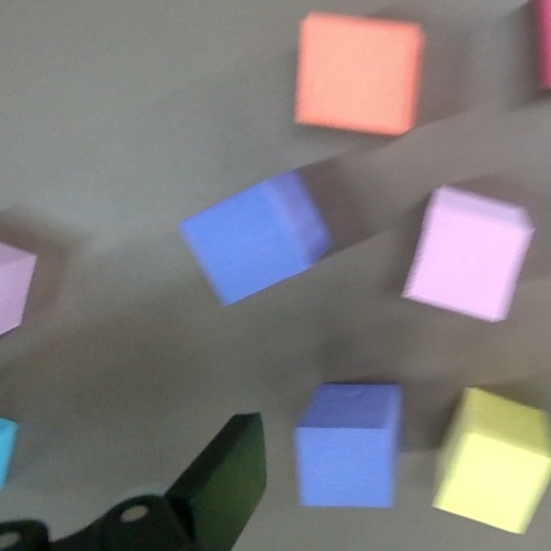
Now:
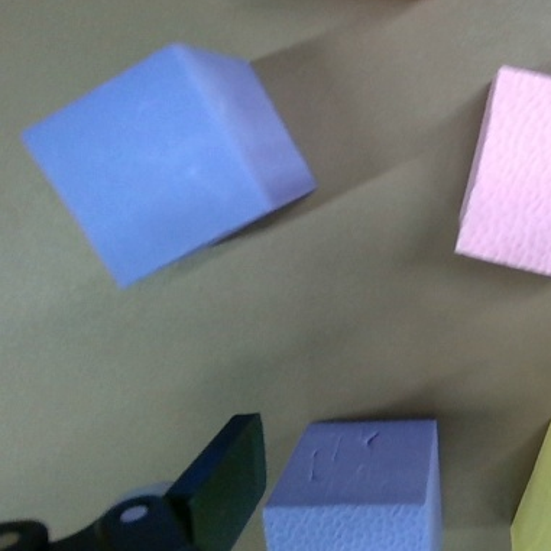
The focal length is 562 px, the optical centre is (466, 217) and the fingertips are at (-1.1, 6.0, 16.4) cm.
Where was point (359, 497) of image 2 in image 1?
[351, 426]
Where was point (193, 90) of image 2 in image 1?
[270, 205]
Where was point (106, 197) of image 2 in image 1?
[222, 258]
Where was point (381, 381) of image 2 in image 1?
[366, 360]
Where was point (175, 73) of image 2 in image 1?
[262, 196]
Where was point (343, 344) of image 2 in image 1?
[345, 337]
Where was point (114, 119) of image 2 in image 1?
[228, 218]
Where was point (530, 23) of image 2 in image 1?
[460, 156]
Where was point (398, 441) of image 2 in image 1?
[375, 396]
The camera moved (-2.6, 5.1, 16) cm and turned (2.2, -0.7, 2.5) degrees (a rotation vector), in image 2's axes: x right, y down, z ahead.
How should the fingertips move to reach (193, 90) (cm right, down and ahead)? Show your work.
Match in image 1: (270, 205)
Lens distortion: small
Corrected for the turn = (270, 205) rotated by (-2.2, 0.7, -2.5) degrees = (278, 235)
Shift in y = 235 − 90 = 145 px
Pixels from centre = 235 − 217 = 18 px
Depth = (focal length × move down − pixels from centre × move ahead) / shift = (562 × 5.1 − 18 × 16) / 145 = (2866.2 − 288) / 145 = 2578.2 / 145 = 17.8 cm
Right of the camera = (x − centre x) × depth / focal length = (193 − 466) × 17.8 / 562 = -8.6 cm
Down from the camera = (y − centre y) × depth / focal length = (90 − 217) × 17.8 / 562 = -4.0 cm
From the fingertips = (right, down, depth) − fingertips = (-8.6, -4.0, 17.8) − (-1.1, 6.0, 16.4) = (-7.5, -10.0, 1.4) cm
Between the fingers? no
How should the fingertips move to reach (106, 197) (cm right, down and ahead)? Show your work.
Match in image 1: (222, 258)
Lens distortion: small
Corrected for the turn = (222, 258) rotated by (-2.2, 0.7, -2.5) degrees = (232, 290)
Shift in x = 232 − 106 = 126 px
Pixels from centre = 232 − 466 = -234 px
Depth = (focal length × move right − pixels from centre × move ahead) / shift = (562 × (-2.6) − (-234) × 16) / 126 = (-1461.2 − (-3744)) / 126 = 2282.8 / 126 = 18.1 cm
Right of the camera = (x − centre x) × depth / focal length = (106 − 466) × 18.1 / 562 = -11.6 cm
Down from the camera = (y − centre y) × depth / focal length = (197 − 217) × 18.1 / 562 = -0.6 cm
From the fingertips = (right, down, depth) − fingertips = (-11.6, -0.6, 18.1) − (-1.1, 6.0, 16.4) = (-10.5, -6.6, 1.7) cm
Between the fingers? no
